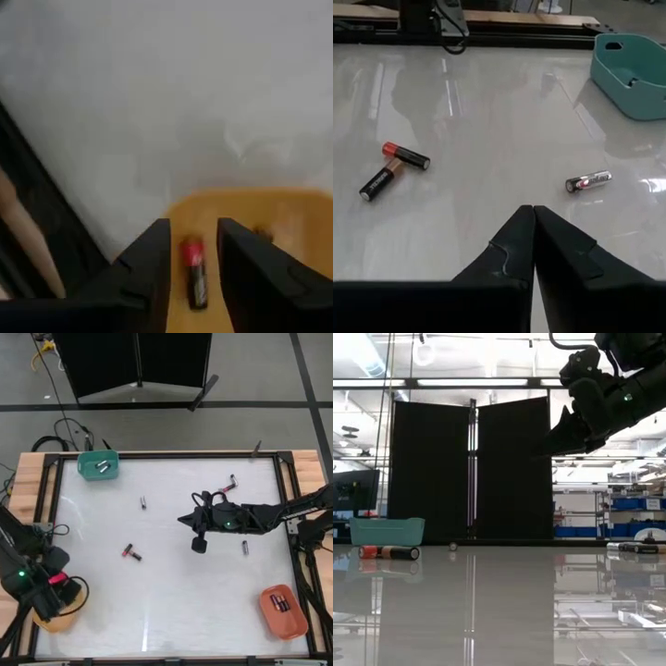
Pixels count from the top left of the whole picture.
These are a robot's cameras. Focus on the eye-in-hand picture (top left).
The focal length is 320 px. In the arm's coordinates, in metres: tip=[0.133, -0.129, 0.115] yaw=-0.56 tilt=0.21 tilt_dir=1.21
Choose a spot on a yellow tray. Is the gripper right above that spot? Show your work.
Yellow tray: at (289, 229)
Where the gripper would land: (184, 180)
Error right in the picture ~ 0.072 m
Error up in the picture ~ -0.033 m
Picture right, in the arm's axes = (cos(yaw), sin(yaw)) = (cos(-0.56), sin(-0.56)) = (0.847, -0.531)
Picture up, in the arm's axes = (-sin(yaw), cos(yaw)) = (0.531, 0.847)
Move = error right * picture right + error up * picture up = 0.072 * (0.847, -0.531) + (-0.033) * (0.531, 0.847) = (0.043, -0.066) m
Goal = tip + move = (0.133, -0.129) + (0.043, -0.066) = (0.176, -0.195) m
Distance to move = sqrt(0.043**2 + (-0.066)**2) = 0.079 m
Lined up (within 0.02 m)? 0.079 >= 0.02, so no
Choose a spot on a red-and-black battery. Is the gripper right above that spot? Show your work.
Red-and-black battery: at (193, 272)
Where the gripper would land: (184, 180)
Error right in the picture ~ 0.005 m
Error up in the picture ~ -0.059 m
Picture right, in the arm's axes = (cos(yaw), sin(yaw)) = (cos(-0.56), sin(-0.56)) = (0.847, -0.531)
Picture up, in the arm's axes = (-sin(yaw), cos(yaw)) = (0.531, 0.847)
Move = error right * picture right + error up * picture up = 0.005 * (0.847, -0.531) + (-0.059) * (0.531, 0.847) = (-0.027, -0.053) m
Goal = tip + move = (0.133, -0.129) + (-0.027, -0.053) = (0.106, -0.182) m
Distance to move = sqrt((-0.027)**2 + (-0.053)**2) = 0.059 m
Lined up (within 0.02 m)? 0.059 >= 0.02, so no
